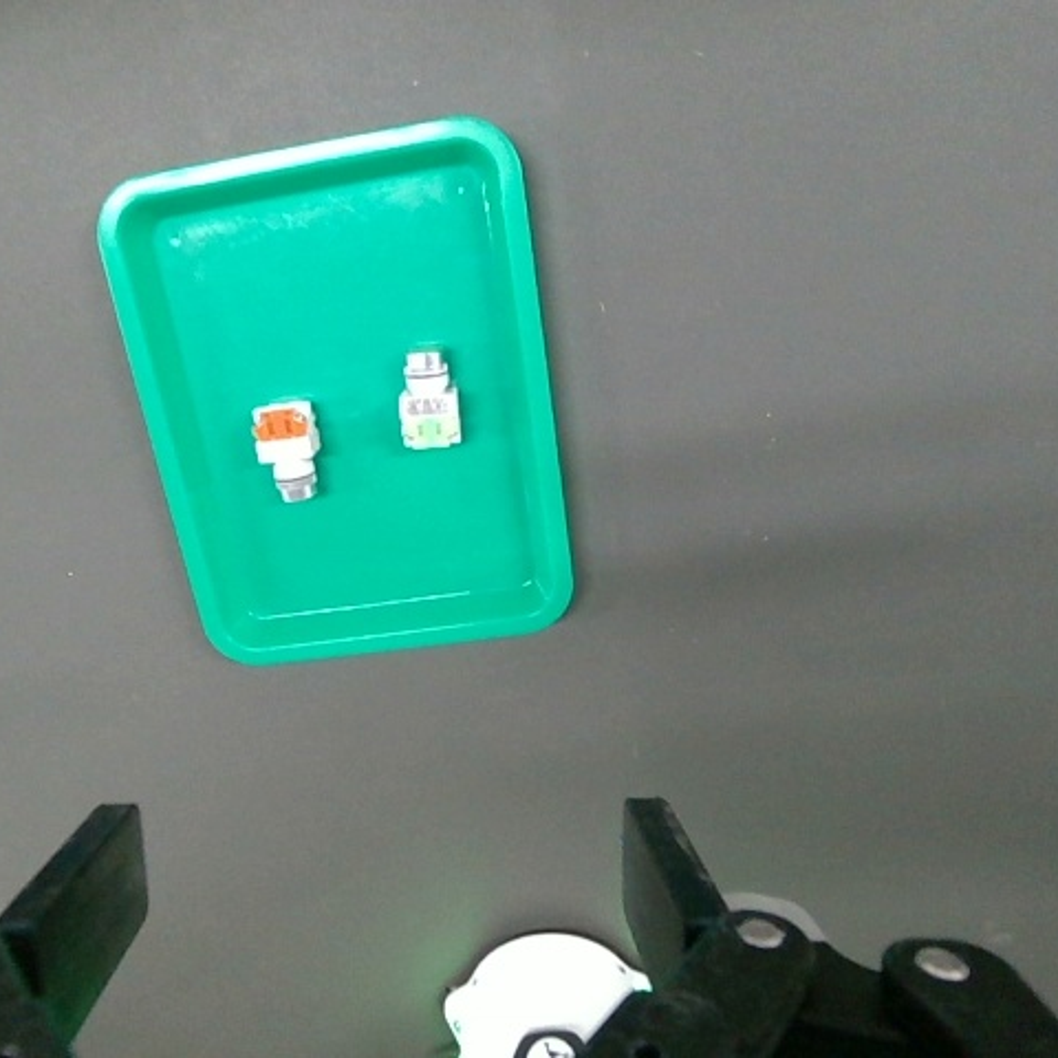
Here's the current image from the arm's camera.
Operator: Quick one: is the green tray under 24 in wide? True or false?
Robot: true
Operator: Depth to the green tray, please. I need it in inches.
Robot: 21.7 in
